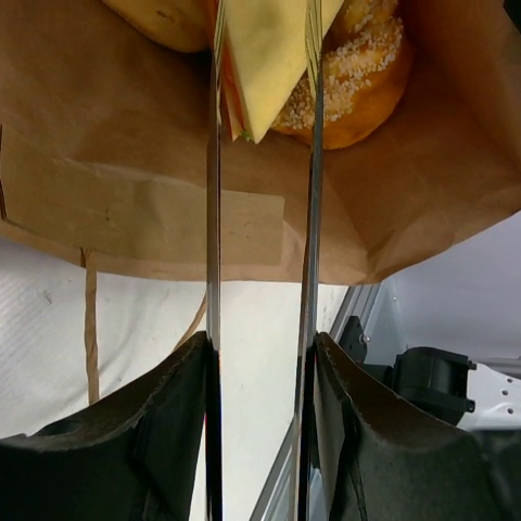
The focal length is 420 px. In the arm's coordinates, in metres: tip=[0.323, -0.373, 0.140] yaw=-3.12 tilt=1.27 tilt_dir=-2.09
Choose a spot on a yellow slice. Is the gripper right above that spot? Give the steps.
Yellow slice: at (267, 49)
Going straight down, the gripper lands at: (49, 325)
Error right in the image ≈ 0.036 m
Error up in the image ≈ 0.135 m
Image right, in the arm's axes = (cos(yaw), sin(yaw)) = (cos(-3.12), sin(-3.12)) = (-1.000, -0.022)
Image up, in the arm's axes = (-sin(yaw), cos(yaw)) = (0.022, -1.000)
Move = error right · image right + error up · image up = 0.036 · (-1.000, -0.022) + 0.135 · (0.022, -1.000) = (-0.033, -0.136) m
New position = tip + move = (0.323, -0.373) + (-0.033, -0.136) = (0.290, -0.509) m
Distance to move = √((-0.033)² + (-0.136)²) = 0.140 m
Lined up (within 0.02 m)? 0.140 ≥ 0.02, so no
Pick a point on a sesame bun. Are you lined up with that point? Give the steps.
Sesame bun: at (365, 81)
Going straight down, the gripper lands at: (49, 325)
Error right in the image ≈ 0.111 m
Error up in the image ≈ 0.150 m
Image right, in the arm's axes = (cos(yaw), sin(yaw)) = (cos(-3.12), sin(-3.12)) = (-1.000, -0.022)
Image up, in the arm's axes = (-sin(yaw), cos(yaw)) = (0.022, -1.000)
Move = error right · image right + error up · image up = 0.111 · (-1.000, -0.022) + 0.150 · (0.022, -1.000) = (-0.108, -0.152) m
New position = tip + move = (0.323, -0.373) + (-0.108, -0.152) = (0.215, -0.525) m
Distance to move = √((-0.108)² + (-0.152)²) = 0.186 m
Lined up (within 0.02 m)? 0.186 ≥ 0.02, so no
